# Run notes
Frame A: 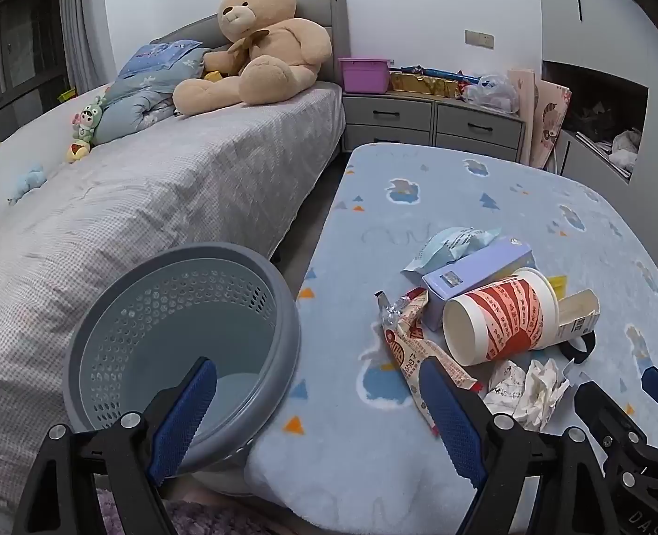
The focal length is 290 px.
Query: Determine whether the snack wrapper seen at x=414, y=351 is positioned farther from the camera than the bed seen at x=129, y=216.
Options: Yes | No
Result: No
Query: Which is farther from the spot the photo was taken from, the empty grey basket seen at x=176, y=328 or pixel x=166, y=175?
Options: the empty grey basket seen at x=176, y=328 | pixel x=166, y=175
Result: pixel x=166, y=175
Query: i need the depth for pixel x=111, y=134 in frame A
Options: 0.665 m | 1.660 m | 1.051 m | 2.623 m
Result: 1.051 m
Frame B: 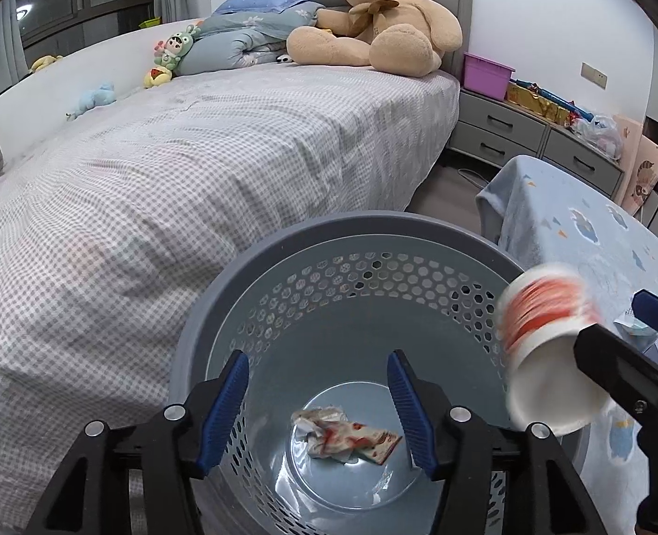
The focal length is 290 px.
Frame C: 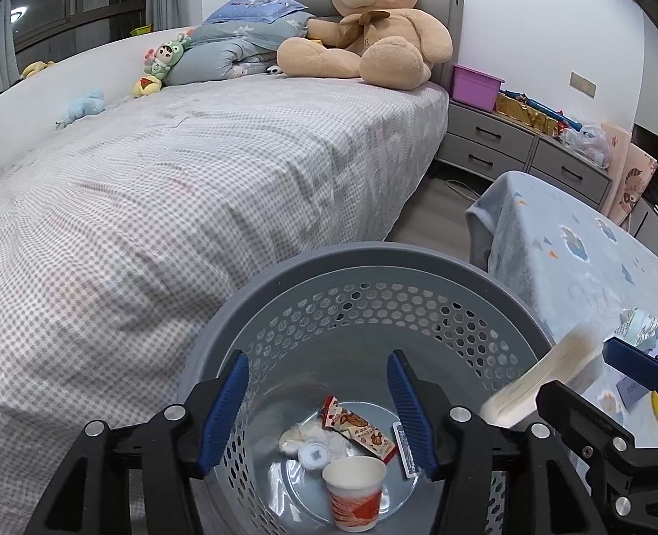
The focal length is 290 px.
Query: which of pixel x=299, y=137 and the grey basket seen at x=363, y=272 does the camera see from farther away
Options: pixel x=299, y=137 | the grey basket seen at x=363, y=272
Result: pixel x=299, y=137
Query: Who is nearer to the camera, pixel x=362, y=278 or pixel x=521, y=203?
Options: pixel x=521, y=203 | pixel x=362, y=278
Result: pixel x=362, y=278
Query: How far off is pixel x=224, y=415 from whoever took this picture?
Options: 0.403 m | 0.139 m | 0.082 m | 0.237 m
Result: 0.082 m
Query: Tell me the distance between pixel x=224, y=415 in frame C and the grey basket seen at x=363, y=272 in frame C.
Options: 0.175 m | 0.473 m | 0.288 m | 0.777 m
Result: 0.175 m
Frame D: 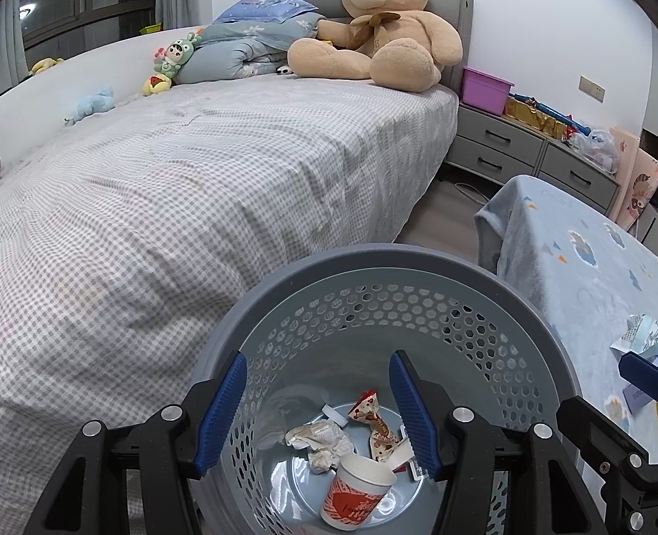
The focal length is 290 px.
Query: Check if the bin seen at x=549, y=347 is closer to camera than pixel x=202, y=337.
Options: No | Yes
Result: Yes
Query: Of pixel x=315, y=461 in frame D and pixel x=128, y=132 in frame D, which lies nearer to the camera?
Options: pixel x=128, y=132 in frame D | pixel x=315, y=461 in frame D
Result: pixel x=315, y=461 in frame D
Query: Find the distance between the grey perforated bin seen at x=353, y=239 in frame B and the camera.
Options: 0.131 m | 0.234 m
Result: 0.234 m
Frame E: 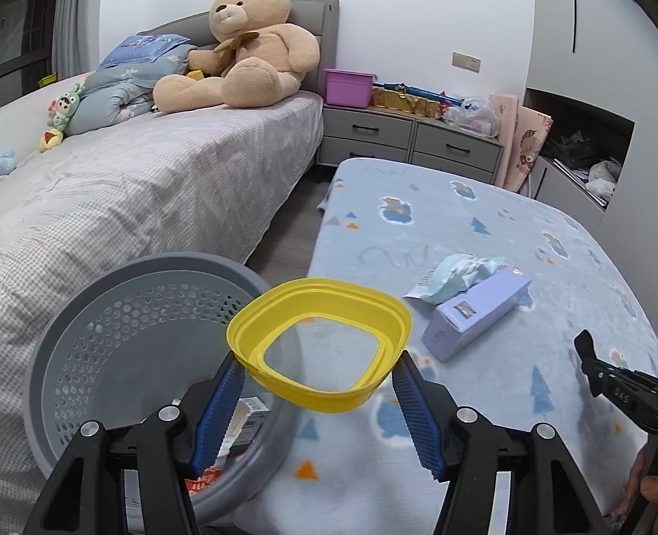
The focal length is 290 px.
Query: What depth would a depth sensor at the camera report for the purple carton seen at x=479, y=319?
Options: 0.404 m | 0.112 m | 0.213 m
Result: 0.213 m
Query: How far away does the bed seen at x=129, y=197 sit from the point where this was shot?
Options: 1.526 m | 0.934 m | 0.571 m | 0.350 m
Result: 0.350 m
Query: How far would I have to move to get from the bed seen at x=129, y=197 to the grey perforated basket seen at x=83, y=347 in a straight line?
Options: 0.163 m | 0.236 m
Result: 0.236 m
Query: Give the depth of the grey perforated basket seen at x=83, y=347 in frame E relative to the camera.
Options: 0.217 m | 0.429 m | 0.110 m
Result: 0.217 m
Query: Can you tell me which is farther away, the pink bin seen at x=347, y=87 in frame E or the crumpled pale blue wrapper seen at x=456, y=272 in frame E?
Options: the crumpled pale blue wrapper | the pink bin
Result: the pink bin
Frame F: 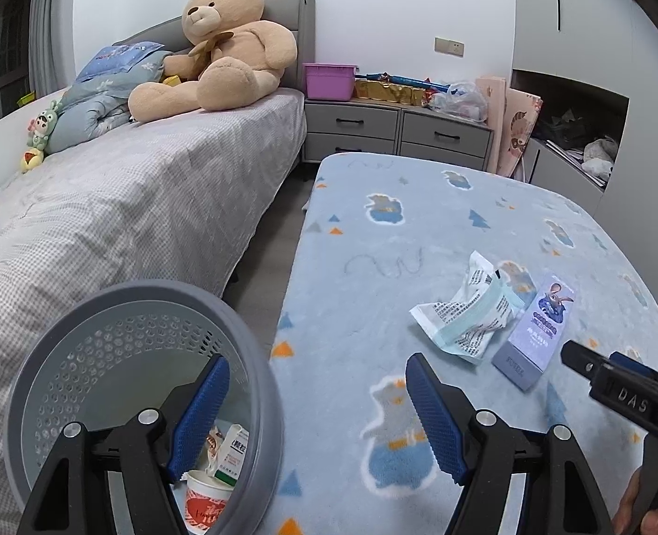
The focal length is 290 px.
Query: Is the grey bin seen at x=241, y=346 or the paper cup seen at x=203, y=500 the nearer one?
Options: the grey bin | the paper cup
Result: the grey bin
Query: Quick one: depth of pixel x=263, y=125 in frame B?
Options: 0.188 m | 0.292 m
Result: 0.292 m
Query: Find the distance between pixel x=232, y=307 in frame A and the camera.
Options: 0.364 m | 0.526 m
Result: 0.364 m
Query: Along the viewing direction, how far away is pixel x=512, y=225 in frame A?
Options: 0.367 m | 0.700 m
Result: 0.367 m
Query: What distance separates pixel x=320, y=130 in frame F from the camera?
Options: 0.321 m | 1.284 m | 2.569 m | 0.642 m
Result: 1.284 m
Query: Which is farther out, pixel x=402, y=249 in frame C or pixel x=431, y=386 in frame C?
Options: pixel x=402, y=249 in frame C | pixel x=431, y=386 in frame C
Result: pixel x=402, y=249 in frame C
